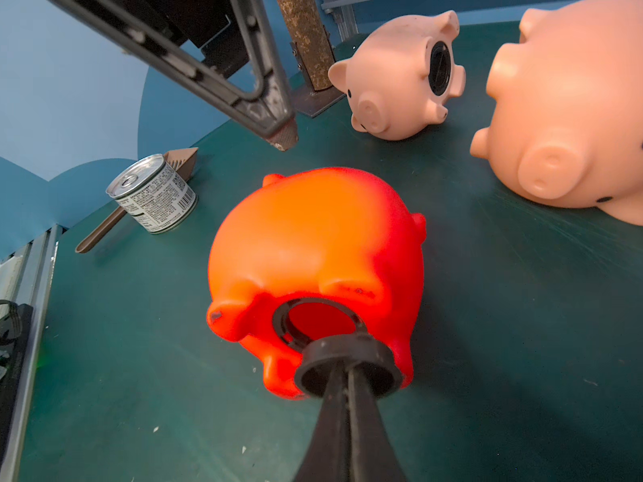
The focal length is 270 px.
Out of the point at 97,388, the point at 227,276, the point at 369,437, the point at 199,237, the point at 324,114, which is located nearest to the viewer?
the point at 369,437

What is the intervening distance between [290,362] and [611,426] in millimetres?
144

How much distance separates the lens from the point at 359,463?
0.205ft

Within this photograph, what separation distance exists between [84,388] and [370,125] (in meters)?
0.34

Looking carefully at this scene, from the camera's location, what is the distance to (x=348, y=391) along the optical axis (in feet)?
0.28

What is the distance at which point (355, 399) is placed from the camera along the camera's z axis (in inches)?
3.16

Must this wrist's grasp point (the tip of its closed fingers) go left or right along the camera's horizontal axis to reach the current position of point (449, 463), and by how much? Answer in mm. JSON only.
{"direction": "right", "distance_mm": 53}

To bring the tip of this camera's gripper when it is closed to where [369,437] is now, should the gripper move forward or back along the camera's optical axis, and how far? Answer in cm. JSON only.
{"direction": "back", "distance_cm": 3.0}

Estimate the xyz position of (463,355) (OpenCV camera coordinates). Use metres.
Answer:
(0.082, 0.061, 0.152)

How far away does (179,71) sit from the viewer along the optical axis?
0.307 ft

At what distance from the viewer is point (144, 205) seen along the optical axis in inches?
13.47

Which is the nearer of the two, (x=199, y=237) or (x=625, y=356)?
(x=625, y=356)

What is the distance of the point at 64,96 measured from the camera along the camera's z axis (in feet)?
1.52

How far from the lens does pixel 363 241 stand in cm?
9.9

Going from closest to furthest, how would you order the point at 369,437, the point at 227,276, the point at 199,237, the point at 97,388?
the point at 369,437, the point at 227,276, the point at 97,388, the point at 199,237

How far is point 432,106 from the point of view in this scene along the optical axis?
251 millimetres

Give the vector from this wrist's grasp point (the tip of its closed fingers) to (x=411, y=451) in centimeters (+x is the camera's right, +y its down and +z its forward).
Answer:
(3.7, 5.2, 4.0)

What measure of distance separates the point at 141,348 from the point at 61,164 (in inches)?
17.08

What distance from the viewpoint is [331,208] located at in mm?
106

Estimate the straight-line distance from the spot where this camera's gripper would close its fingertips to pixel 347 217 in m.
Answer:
0.06

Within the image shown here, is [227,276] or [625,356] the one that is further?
[625,356]

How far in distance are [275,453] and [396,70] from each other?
0.942ft

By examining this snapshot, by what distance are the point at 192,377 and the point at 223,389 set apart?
0.03 metres

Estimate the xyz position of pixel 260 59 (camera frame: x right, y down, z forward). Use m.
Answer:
(-0.022, -0.061, 0.096)

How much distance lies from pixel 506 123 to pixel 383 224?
0.402ft

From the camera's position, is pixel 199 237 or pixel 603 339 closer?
pixel 603 339

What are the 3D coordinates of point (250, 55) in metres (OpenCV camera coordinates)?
(-0.025, -0.062, 0.095)
